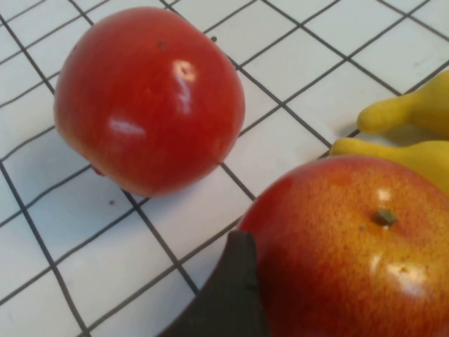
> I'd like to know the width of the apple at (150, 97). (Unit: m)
0.077 m.
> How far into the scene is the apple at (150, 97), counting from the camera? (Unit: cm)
15.9 cm.
